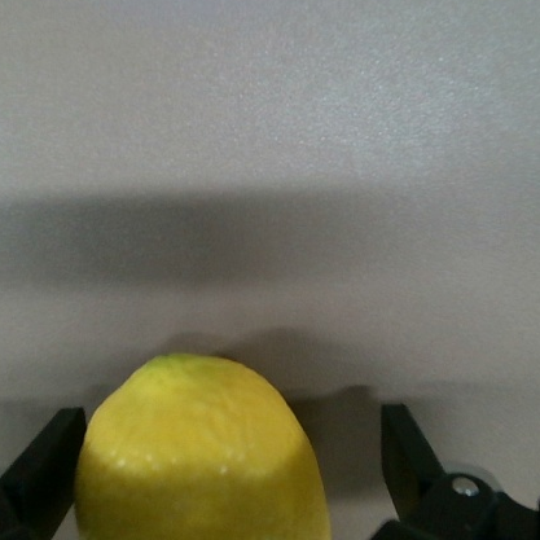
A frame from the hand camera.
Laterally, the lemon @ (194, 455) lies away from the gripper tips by 0.7 centimeters to the left.
